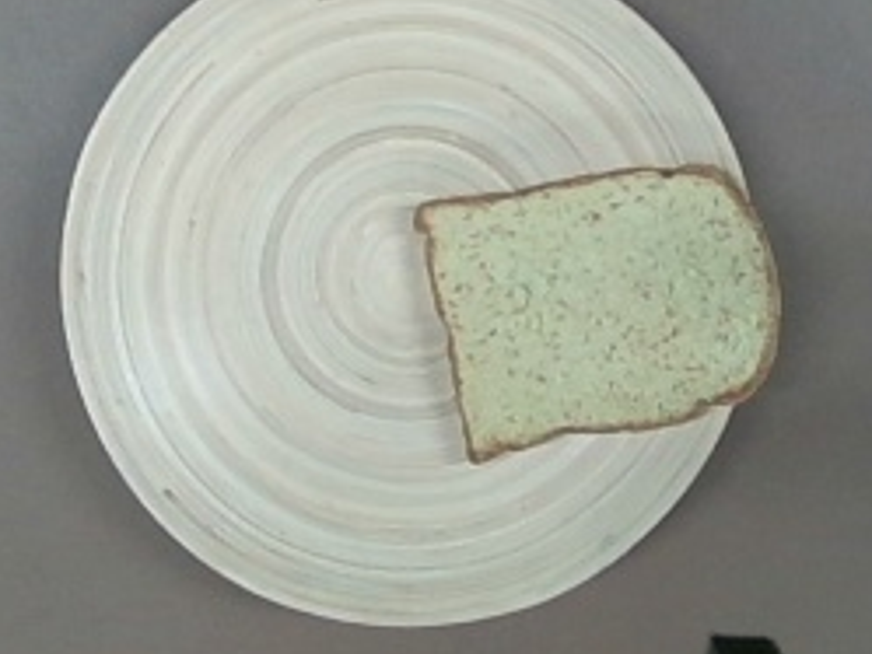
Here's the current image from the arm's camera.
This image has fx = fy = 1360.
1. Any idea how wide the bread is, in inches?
5.7 inches
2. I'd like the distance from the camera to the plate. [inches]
24.4 inches
